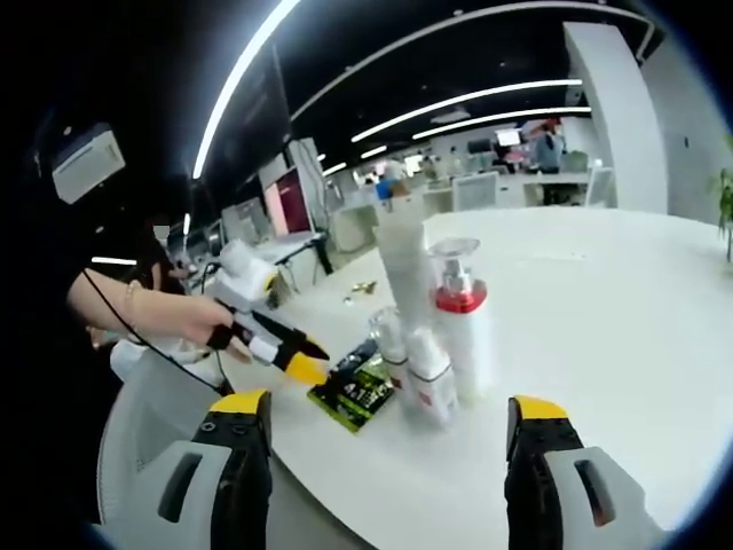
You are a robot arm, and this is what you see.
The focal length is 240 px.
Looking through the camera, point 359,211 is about 3656 mm away.
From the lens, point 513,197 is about 1982 mm away.
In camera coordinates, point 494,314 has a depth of 347 mm.
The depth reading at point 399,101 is 3565 mm.
